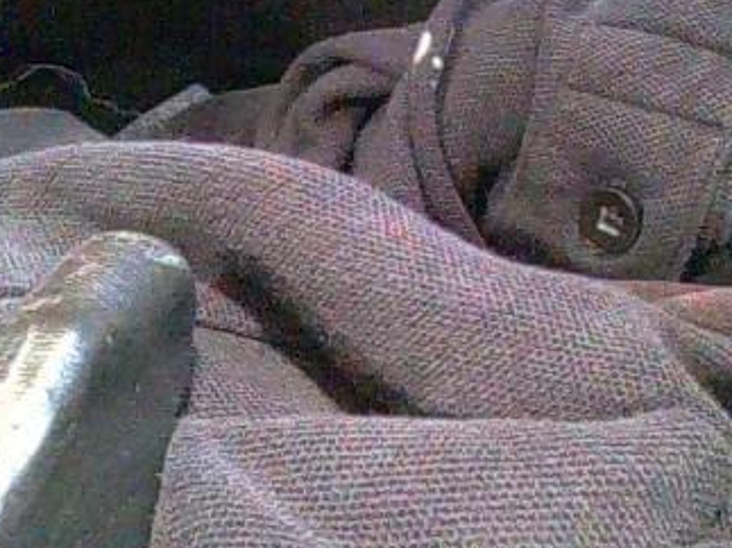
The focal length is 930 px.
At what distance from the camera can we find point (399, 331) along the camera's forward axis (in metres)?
0.104

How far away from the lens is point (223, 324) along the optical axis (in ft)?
0.372

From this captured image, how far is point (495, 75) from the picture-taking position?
0.508ft

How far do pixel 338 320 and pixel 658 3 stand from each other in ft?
0.245

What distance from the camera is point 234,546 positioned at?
3.14 inches

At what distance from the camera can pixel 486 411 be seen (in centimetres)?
9.9

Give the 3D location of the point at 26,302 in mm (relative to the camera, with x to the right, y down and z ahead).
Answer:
(-30, 2, 84)

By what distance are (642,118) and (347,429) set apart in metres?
0.073

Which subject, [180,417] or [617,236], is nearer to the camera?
[180,417]

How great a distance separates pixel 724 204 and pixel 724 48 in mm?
24

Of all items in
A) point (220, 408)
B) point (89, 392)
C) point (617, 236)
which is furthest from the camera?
point (617, 236)

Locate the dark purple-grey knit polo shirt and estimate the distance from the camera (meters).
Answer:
(590, 182), 0.142 meters

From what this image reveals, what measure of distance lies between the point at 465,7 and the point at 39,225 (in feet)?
0.289

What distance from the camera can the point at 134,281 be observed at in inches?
3.51

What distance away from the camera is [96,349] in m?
0.076

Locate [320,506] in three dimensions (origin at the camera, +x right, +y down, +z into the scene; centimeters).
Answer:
(-0.4, 2.1, 8.5)

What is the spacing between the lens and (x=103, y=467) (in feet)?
0.245
